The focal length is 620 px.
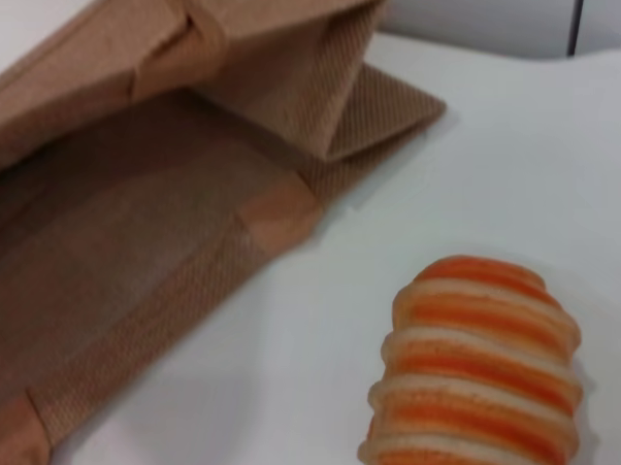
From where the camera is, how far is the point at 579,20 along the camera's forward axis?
336 mm

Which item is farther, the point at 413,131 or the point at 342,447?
the point at 413,131

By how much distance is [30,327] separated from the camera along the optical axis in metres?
0.31

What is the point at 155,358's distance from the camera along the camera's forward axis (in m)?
0.29

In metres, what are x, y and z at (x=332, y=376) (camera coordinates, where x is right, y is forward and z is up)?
(0.010, 0.269, -0.062)

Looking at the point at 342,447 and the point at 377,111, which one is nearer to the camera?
the point at 342,447

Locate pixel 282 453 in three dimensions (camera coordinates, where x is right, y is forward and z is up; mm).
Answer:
(-12, 255, -90)

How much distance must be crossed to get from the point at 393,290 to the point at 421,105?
0.11 m

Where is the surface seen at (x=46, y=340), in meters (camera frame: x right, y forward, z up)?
(-0.128, 0.307, -0.053)

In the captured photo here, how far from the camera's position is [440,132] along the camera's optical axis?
13.07 inches

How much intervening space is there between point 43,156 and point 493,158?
26.3cm

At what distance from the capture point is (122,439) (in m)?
0.27

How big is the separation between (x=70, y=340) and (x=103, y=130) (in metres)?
0.14

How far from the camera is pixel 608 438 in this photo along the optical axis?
232 mm

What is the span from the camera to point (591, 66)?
33.4 cm

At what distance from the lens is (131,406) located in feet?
0.92

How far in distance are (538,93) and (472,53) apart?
0.05m

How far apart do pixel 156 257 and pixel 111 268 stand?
0.02m

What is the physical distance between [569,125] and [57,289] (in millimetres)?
273

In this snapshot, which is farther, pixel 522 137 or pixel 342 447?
pixel 522 137

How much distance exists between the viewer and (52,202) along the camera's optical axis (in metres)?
0.36
